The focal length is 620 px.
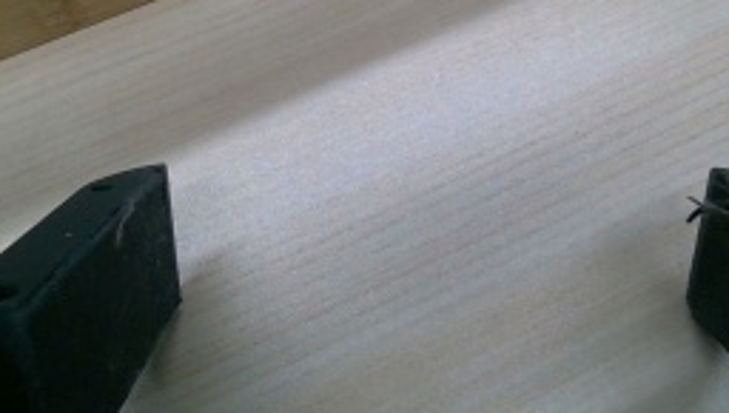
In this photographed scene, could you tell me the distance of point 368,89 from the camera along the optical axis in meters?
0.12

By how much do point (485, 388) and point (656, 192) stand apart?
4.6 centimetres

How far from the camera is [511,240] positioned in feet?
0.34

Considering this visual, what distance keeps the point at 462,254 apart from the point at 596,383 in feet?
0.09

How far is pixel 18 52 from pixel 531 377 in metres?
0.11

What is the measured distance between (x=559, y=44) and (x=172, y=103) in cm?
7.7

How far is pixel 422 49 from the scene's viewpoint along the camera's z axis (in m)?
0.12

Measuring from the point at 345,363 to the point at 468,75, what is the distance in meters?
0.06

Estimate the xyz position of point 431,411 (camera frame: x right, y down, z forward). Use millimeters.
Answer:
(10, 30, 94)

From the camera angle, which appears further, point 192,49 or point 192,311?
point 192,49

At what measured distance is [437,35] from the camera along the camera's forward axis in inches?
4.83

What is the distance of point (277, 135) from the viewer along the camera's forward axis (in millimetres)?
114

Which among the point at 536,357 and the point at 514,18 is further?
the point at 514,18

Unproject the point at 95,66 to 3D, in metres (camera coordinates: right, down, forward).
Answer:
(-0.053, -0.028, 0.122)

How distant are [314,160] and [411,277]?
0.091 feet

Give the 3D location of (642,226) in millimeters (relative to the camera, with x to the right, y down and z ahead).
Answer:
(48, 3, 105)

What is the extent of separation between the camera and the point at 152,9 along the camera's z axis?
0.418 ft

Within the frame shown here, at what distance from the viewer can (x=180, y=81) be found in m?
0.12

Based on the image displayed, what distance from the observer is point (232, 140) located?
114mm

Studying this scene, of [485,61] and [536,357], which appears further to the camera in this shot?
[485,61]

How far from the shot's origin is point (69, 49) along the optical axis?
0.12 metres
